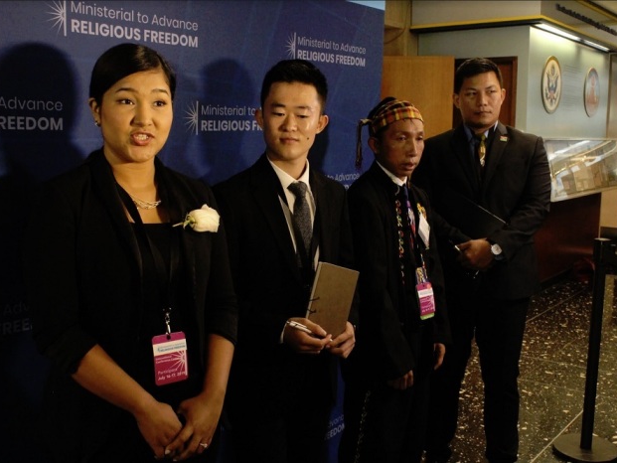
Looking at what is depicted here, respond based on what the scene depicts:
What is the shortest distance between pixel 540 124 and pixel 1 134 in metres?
8.50

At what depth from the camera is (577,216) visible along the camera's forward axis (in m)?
7.59

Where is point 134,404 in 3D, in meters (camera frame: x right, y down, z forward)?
(-0.38, 0.38, 1.56)

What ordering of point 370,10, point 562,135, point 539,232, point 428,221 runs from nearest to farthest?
point 428,221 < point 370,10 < point 539,232 < point 562,135

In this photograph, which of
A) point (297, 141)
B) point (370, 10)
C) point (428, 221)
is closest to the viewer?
point (297, 141)

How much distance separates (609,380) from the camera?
4.43 m

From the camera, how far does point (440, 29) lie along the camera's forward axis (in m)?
9.04

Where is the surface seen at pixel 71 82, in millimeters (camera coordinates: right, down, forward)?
(-647, -405, 1953)

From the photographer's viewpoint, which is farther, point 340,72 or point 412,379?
point 340,72

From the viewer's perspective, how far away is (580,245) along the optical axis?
7.75 m

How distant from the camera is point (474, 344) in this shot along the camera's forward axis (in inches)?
209

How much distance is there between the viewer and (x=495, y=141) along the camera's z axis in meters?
3.06

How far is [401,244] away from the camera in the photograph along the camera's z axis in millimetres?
2474

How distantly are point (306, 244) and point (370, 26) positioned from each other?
1.40 meters

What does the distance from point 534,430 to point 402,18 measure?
6.56 m

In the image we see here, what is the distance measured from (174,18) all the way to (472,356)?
3.45m

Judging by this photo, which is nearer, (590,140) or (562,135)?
(590,140)

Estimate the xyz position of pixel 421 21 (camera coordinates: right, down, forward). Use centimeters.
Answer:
(145, -269, 913)

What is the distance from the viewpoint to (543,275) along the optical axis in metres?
7.09

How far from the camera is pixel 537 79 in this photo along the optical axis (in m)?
9.05

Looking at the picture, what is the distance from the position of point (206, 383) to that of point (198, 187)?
0.50 metres

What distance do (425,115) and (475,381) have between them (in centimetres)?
433

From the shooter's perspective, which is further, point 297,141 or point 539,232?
point 539,232
